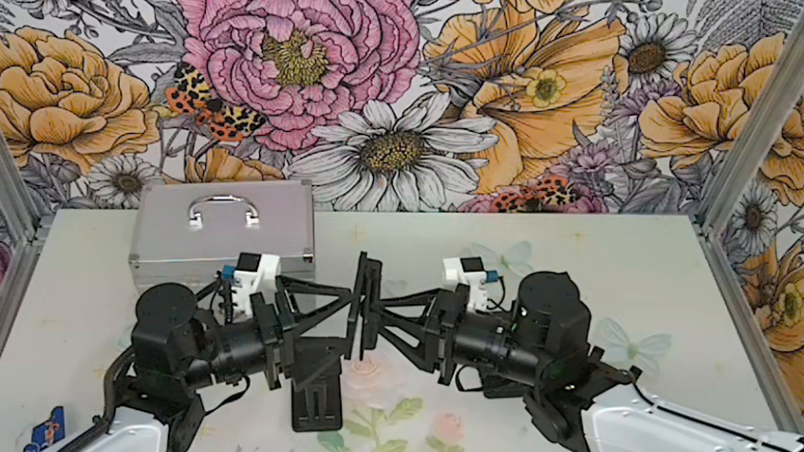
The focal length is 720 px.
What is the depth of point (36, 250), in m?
1.233
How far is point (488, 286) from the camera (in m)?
0.822
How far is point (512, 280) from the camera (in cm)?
116.7
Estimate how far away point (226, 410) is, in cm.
77.1
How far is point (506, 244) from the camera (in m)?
1.210
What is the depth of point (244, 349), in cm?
72.8
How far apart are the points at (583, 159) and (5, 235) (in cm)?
98.2
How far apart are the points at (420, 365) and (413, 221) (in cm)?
54.6
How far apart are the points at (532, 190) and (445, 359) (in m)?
0.588
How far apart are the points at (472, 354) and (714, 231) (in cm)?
76.5
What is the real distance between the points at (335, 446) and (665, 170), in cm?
73.4
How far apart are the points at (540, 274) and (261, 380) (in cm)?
48.0
